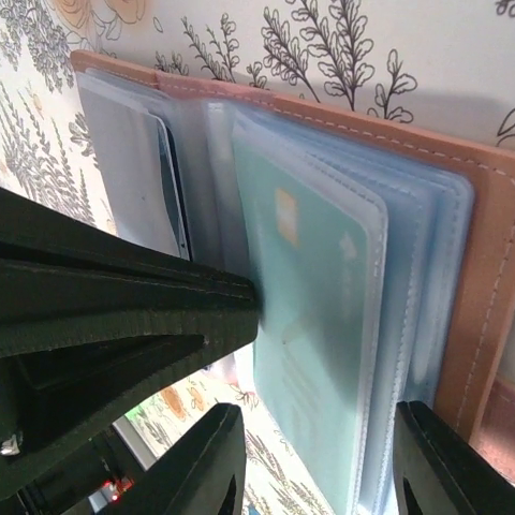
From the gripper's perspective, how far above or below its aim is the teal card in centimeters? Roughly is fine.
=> 4 cm up
